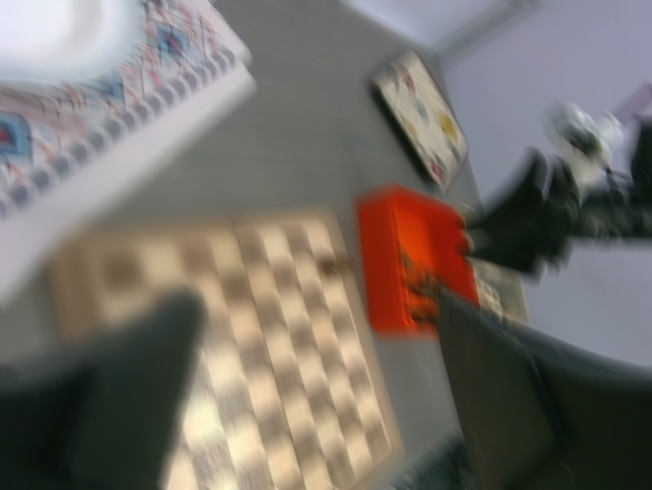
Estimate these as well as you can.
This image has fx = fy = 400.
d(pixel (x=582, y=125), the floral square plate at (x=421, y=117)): 412 mm
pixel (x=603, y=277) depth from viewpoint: 743 mm
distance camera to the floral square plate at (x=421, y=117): 731 mm
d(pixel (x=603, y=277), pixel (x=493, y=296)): 233 mm
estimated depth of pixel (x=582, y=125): 343 mm
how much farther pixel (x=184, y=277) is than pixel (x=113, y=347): 234 mm
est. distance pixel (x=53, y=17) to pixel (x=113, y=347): 348 mm
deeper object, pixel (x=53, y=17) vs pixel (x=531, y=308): pixel (x=531, y=308)
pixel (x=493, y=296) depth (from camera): 699 mm
